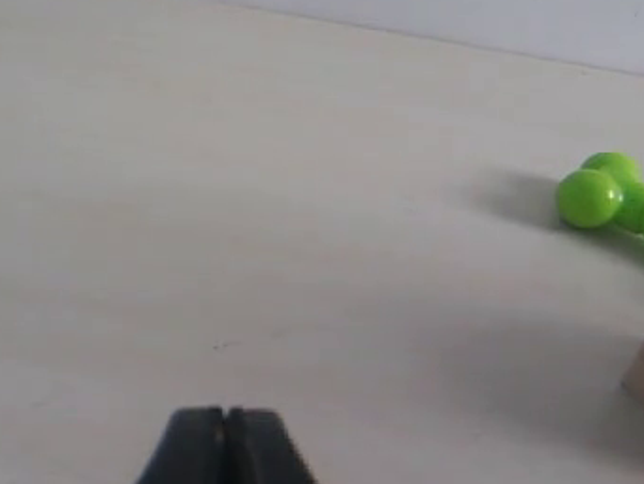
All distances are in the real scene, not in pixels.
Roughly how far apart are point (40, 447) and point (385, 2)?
43.7cm

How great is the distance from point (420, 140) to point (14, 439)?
309 millimetres

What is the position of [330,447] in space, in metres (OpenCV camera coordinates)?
(0.003, 0.076, 0.345)

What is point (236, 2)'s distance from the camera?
661 mm

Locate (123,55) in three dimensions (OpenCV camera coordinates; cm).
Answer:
(-12.5, -11.8, 57.3)

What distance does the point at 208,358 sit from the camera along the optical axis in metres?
0.37

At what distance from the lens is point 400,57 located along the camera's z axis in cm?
63.6

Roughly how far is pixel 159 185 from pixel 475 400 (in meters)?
0.19

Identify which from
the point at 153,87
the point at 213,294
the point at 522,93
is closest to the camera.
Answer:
the point at 213,294

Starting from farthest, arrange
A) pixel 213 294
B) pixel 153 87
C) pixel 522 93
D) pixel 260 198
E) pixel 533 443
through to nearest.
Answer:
pixel 522 93, pixel 153 87, pixel 260 198, pixel 213 294, pixel 533 443

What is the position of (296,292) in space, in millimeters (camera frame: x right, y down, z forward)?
(-11, 23, 415)

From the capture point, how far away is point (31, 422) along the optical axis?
1.078ft

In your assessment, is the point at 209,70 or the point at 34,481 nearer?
the point at 34,481

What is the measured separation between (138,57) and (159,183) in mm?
142

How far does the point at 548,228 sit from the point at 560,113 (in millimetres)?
143

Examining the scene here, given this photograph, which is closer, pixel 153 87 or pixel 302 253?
pixel 302 253

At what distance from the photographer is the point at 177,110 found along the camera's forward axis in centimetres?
53.0

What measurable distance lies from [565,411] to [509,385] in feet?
0.08

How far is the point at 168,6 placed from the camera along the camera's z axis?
0.64m

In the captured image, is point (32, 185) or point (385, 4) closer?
point (32, 185)

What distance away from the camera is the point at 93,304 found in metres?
0.39

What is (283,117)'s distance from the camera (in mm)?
544

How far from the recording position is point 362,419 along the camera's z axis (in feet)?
1.18
